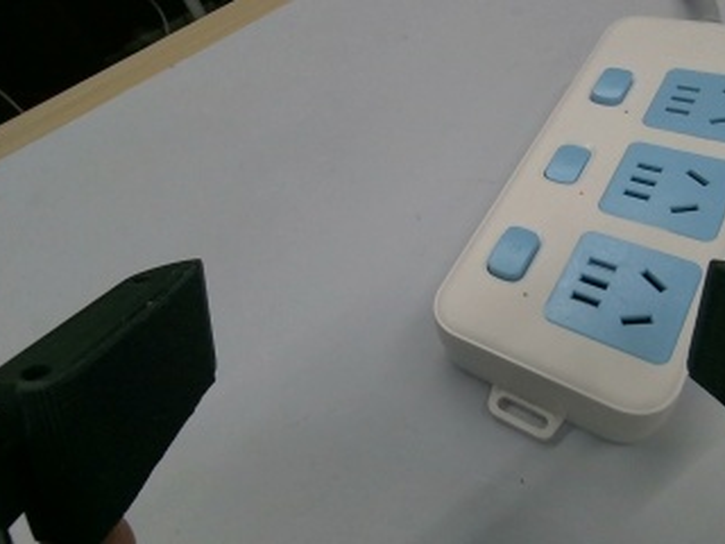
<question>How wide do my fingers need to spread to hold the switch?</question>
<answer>In reality, the switch is 0.012m wide.</answer>
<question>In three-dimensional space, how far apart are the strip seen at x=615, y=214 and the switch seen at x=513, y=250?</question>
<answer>A string stretched from the strip to the switch would measure 0.034m.</answer>
